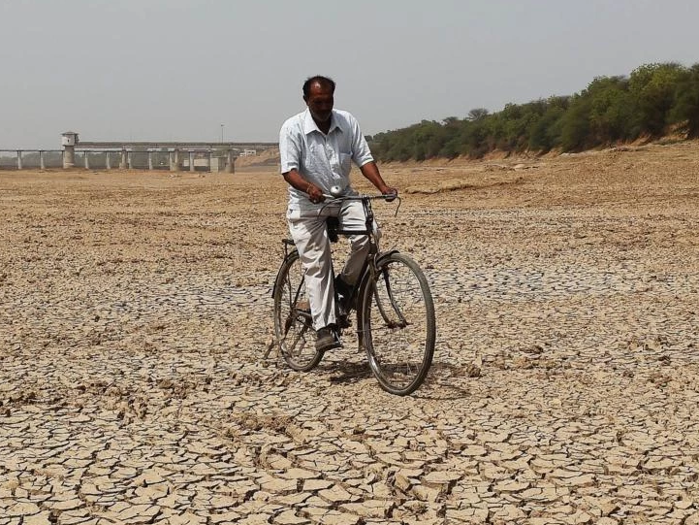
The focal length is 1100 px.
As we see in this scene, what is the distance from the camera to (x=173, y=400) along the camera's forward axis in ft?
18.8

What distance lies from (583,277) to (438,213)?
915 centimetres

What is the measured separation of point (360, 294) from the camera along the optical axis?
614 cm

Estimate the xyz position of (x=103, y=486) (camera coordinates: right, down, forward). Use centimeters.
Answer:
(-96, 88, 423)

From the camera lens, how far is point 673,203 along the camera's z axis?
69.8 ft

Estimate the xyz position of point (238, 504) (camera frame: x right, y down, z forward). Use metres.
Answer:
(-0.41, 0.90, 4.08)

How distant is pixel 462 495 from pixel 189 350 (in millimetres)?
3297

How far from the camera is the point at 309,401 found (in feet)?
18.9

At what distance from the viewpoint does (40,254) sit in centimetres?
1307

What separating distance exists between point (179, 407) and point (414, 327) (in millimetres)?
1347

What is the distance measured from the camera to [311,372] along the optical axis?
653 cm

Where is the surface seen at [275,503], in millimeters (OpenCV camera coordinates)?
(-273, 893, 4099)

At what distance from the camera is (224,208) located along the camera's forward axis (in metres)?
23.1

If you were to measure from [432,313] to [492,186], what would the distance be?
2098cm

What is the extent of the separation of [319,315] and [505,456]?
1.69m

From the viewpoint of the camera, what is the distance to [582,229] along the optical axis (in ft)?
54.6

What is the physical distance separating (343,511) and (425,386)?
2.16 m

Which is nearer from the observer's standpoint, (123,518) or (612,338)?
(123,518)

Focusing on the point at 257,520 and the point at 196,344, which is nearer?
the point at 257,520

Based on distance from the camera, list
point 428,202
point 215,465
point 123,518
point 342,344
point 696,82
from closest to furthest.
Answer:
point 123,518, point 215,465, point 342,344, point 428,202, point 696,82

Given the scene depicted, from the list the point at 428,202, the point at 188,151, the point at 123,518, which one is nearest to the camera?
the point at 123,518

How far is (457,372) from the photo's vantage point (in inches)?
260
